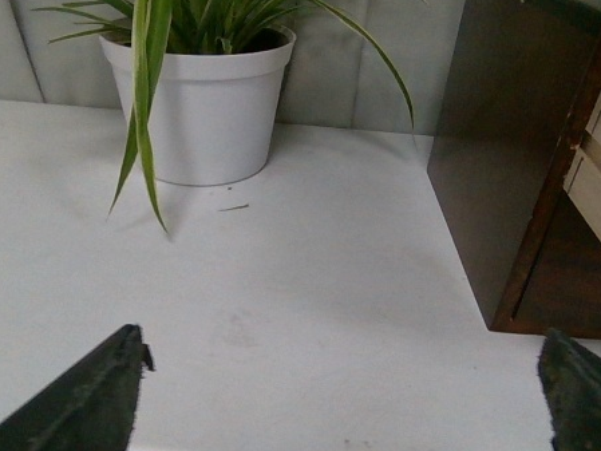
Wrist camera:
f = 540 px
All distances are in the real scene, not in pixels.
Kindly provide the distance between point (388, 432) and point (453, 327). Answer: Roughly 111 mm.
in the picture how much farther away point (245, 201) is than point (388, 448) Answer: Just about 229 mm.
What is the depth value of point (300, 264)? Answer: Its depth is about 441 mm.
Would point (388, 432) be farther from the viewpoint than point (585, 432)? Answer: Yes.
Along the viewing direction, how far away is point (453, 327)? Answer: The depth is 384 mm.
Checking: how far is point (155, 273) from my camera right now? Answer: About 416 mm from the camera.
